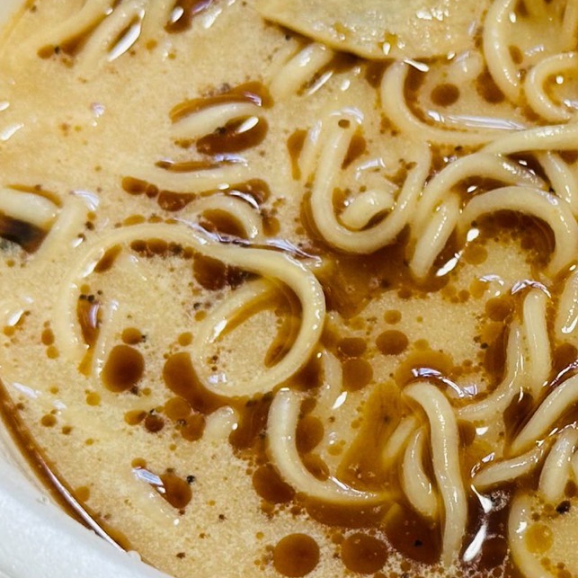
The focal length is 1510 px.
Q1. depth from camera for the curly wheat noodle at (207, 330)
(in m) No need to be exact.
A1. It's 0.17m away.

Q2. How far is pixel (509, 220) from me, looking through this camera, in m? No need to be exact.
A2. Pixel (509, 220) sits about 0.18m away.

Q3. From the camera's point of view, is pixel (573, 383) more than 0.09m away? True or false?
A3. true

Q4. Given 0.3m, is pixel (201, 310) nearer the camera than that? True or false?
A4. true

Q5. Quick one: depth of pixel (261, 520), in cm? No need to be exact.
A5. Roughly 16cm.

